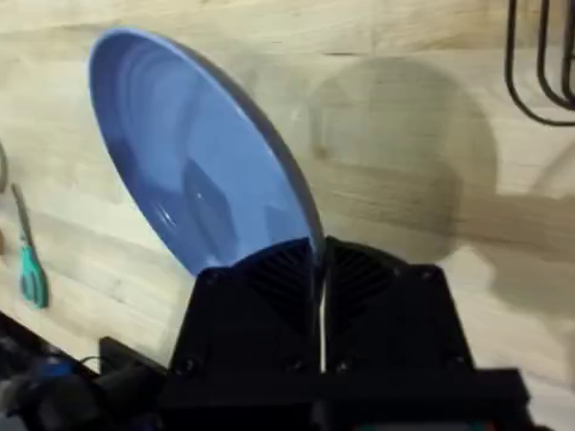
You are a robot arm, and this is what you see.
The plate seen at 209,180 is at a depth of 9.3 inches.
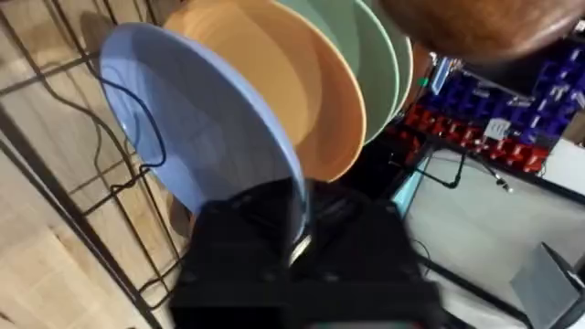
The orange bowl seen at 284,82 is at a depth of 10.3 inches.
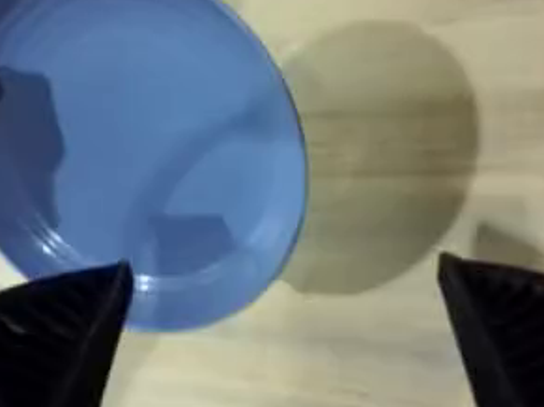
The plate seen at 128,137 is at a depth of 12.8 inches.
